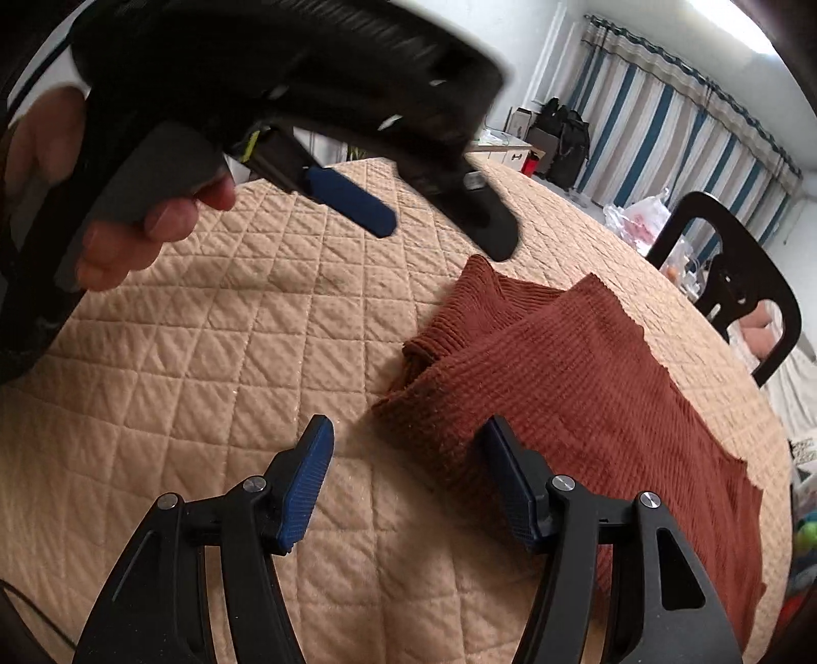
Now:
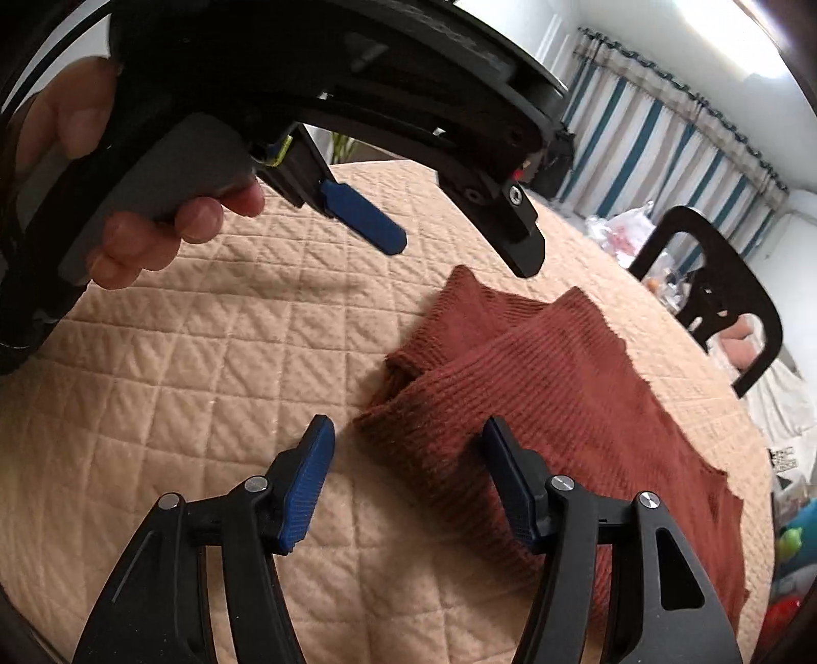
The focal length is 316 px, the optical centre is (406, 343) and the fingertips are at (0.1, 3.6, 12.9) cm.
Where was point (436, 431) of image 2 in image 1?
[452, 415]
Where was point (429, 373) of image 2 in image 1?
[445, 358]
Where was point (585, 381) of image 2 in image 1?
[602, 366]
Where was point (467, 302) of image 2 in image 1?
[483, 290]
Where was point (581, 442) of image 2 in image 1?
[597, 427]
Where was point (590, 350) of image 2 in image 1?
[606, 336]
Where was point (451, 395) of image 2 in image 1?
[466, 380]
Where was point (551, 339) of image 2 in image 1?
[567, 326]
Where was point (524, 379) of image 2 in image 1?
[539, 365]
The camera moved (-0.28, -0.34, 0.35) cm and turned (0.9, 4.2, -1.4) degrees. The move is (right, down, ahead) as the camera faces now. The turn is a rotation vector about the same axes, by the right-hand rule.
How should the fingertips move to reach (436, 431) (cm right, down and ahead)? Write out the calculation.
Same point in image 1: (452, 415)
Lens distortion: small
With the camera's turn undone = (452, 415) rotated by (-0.9, -4.2, 1.4) degrees = (427, 420)
Disparity in y = 420 - 431 = -11 px
Pixels from centre = 420 - 343 = 77 px
Depth = (focal length × move down - pixels from centre × move ahead) / disparity = (316 × (-0.34) - 77 × 0.35) / (-11) = (-107.44 - 26.95) / (-11) = -134.39 / (-11) = 12.2 cm
Right of the camera = (x - centre x) × depth / focal length = (436 - 406) × 12.2 / 316 = 1.2 cm
Down from the camera = (y - centre y) × depth / focal length = (431 - 343) × 12.2 / 316 = 3.4 cm
Offset = (right, down, depth) - fingertips = (1.2, 3.4, 12.2) - (0.1, 3.6, 12.9) = (1.1, -0.2, -0.7) cm
Between the fingers? yes
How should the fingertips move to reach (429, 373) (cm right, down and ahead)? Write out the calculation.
Same point in image 1: (445, 358)
Lens distortion: small
With the camera's turn undone = (445, 358) rotated by (-0.9, -4.2, 1.4) degrees = (421, 364)
Disparity in y = 364 - 373 = -9 px, too small to triangulate
Depth ≈ 12.5 cm
Right of the camera = (x - centre x) × depth / focal length = (429 - 406) × 12.5 / 316 = 0.9 cm
Down from the camera = (y - centre y) × depth / focal length = (373 - 343) × 12.5 / 316 = 1.2 cm
Offset = (right, down, depth) - fingertips = (0.9, 1.2, 12.5) - (0.1, 3.6, 12.9) = (0.8, -2.4, -0.4) cm
Between the fingers? no
